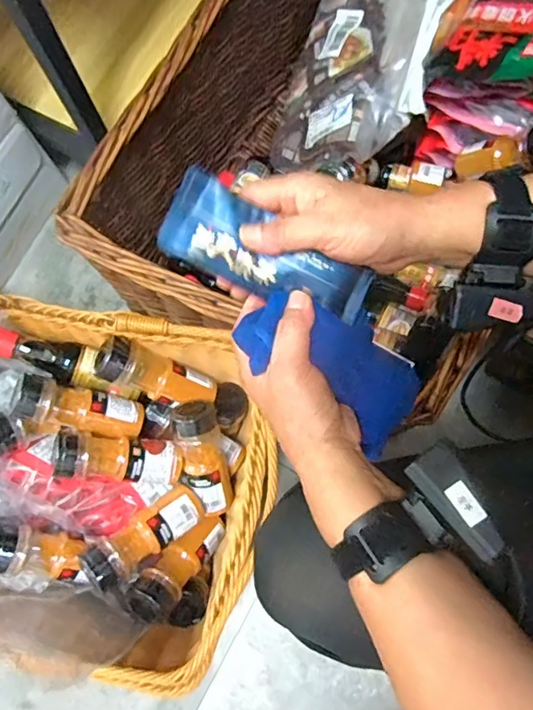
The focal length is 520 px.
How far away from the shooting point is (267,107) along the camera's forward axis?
0.854 metres

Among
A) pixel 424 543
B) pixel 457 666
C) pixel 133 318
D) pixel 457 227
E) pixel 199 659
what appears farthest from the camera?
pixel 133 318

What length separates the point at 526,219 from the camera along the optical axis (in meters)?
0.320

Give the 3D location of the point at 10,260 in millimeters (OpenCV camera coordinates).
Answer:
(-376, -134, 809)

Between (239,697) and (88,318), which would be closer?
(88,318)

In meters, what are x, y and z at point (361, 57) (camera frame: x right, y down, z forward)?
(0.131, -0.400, 0.740)

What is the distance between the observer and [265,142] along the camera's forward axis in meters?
0.867

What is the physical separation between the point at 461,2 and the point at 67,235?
614 mm

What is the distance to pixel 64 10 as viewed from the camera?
2.953 ft

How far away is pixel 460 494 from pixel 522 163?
486 millimetres

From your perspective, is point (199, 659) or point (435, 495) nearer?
point (435, 495)

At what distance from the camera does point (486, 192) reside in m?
0.331

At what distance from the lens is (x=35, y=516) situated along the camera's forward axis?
0.534m

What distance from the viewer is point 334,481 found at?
12.20 inches

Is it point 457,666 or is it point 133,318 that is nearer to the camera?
point 457,666

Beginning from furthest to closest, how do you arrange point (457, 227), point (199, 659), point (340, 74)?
point (340, 74), point (199, 659), point (457, 227)

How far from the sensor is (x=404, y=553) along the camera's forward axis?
28.0 centimetres

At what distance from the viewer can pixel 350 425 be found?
34.7 cm

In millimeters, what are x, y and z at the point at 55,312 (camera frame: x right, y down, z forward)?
(-218, -41, 562)

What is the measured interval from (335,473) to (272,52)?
2.437ft

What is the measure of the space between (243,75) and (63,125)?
0.890 ft

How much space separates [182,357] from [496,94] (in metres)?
0.486

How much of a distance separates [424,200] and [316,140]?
1.468 feet
